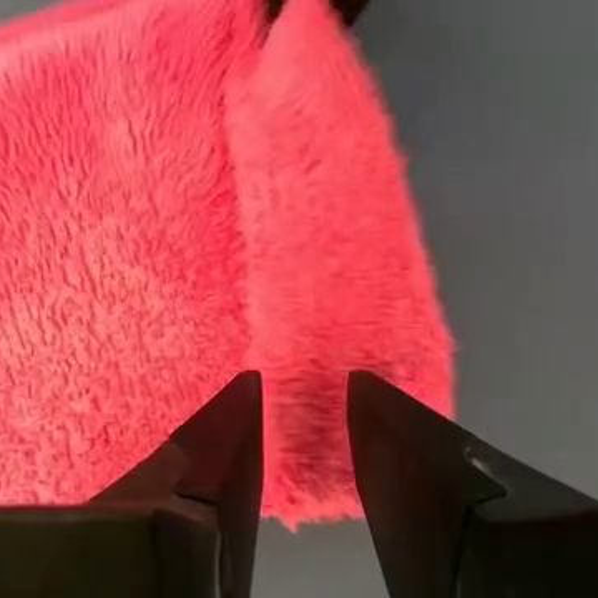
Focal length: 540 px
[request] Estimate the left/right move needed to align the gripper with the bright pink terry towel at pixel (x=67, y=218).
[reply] Left 59 mm.
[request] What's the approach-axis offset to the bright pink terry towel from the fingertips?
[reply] 41 mm.
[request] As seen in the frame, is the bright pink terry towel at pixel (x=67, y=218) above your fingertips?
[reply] Yes.
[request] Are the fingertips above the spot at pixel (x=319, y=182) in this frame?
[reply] No.
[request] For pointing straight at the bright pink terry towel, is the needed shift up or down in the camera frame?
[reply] Up.
